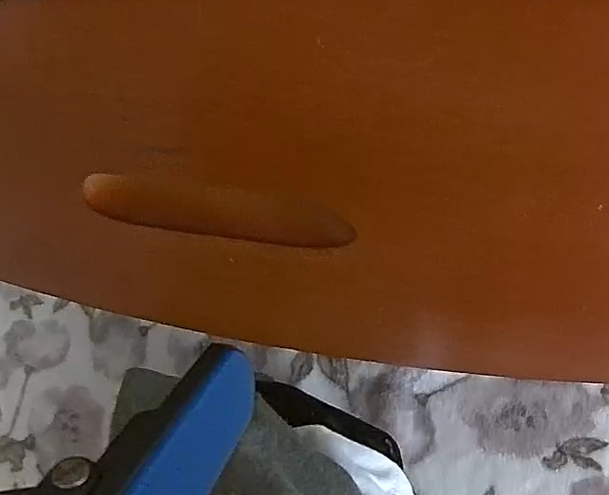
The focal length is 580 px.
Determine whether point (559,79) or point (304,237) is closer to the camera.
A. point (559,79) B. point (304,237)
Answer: A. point (559,79)
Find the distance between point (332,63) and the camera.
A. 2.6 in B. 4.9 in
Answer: B. 4.9 in
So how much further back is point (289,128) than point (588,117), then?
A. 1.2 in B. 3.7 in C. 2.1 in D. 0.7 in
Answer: A. 1.2 in
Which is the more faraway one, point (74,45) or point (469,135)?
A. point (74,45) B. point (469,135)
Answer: A. point (74,45)
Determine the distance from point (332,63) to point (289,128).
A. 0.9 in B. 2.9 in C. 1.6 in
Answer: A. 0.9 in
